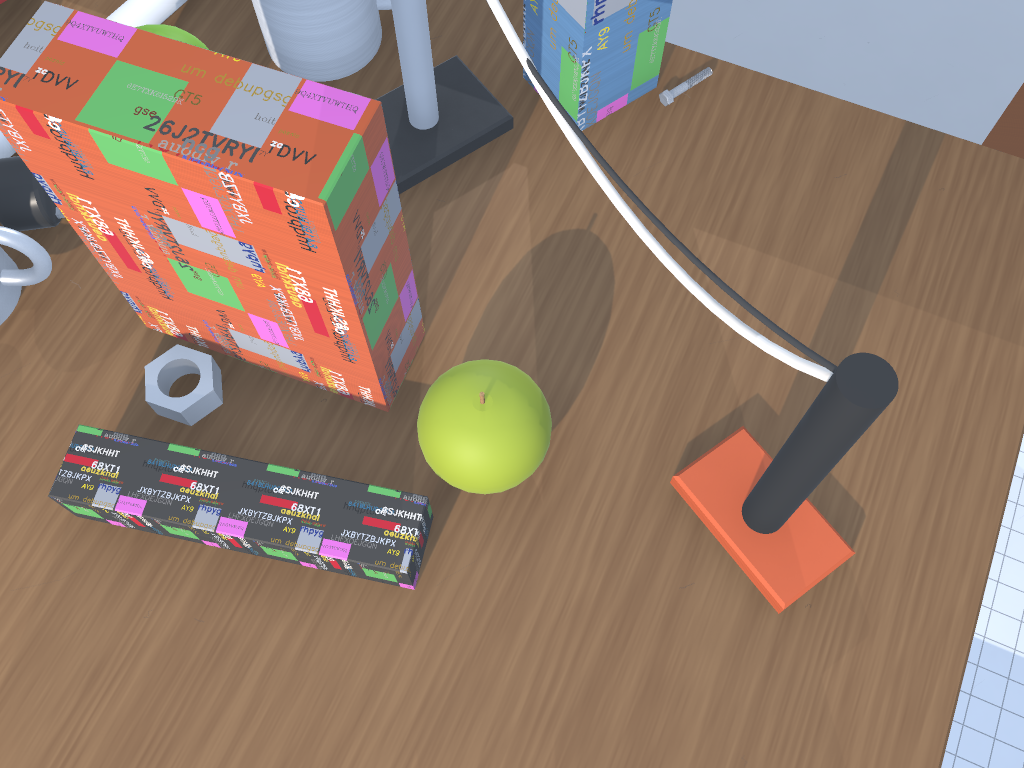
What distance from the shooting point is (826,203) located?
0.63 meters

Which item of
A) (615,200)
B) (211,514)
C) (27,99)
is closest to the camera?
(27,99)

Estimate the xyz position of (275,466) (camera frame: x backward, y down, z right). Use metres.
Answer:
(-0.517, 0.044, -0.126)

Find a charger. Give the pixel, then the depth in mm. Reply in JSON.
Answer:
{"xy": [24, 198], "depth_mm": 592}

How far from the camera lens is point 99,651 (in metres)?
0.52

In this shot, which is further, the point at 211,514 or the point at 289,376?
the point at 289,376

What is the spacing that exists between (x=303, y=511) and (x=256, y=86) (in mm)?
216

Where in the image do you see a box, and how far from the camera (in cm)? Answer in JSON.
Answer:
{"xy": [245, 505], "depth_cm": 50.8}

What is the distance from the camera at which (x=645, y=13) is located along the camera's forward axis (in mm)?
593

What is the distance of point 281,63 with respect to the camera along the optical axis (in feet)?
2.21

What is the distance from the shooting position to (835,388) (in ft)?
1.22

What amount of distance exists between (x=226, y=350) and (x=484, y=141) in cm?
21.8

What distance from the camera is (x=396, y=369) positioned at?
55.7cm

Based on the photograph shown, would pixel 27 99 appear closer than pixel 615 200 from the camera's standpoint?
Yes

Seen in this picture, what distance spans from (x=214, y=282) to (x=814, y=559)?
1.134ft

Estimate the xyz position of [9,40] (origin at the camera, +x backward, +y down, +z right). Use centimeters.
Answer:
(-69.3, -24.6, -35.9)

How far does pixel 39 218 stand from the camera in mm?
602

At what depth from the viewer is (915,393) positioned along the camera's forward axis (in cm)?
57.4

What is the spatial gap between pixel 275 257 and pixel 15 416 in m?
0.24
